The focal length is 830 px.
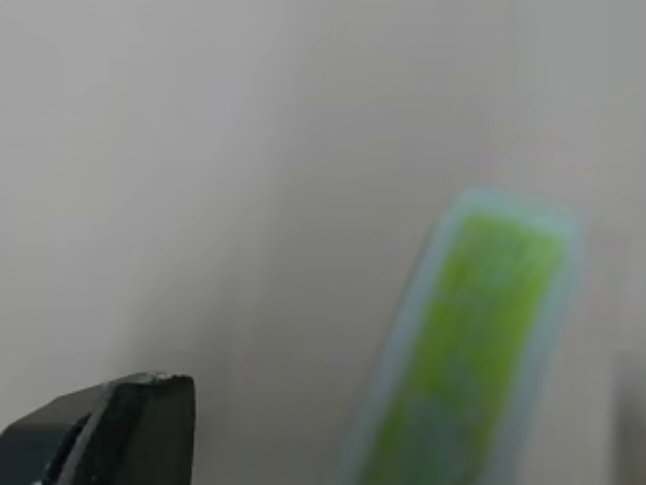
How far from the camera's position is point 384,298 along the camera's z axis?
13.1 centimetres

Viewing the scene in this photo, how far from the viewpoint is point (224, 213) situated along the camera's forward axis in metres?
0.144

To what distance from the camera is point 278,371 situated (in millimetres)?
125

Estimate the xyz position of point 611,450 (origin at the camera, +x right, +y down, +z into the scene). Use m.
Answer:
(0.042, 0.030, 0.115)

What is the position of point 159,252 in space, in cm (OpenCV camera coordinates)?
(-2.7, 0.2, 14.0)

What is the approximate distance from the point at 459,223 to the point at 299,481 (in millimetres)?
52

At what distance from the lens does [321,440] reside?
0.116 meters

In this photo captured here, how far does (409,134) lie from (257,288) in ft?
0.140

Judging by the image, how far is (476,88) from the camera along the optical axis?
160 millimetres

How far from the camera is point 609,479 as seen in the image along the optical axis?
11.2 centimetres

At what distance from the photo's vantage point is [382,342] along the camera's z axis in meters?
0.126

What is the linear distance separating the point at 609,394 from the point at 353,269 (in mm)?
45

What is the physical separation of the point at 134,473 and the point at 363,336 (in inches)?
2.30

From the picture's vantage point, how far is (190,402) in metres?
0.095

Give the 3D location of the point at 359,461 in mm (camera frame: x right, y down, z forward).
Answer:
(5, 31, 113)

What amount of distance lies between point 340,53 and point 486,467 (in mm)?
90

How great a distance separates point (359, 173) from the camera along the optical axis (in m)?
0.149

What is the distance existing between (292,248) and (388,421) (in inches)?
1.44
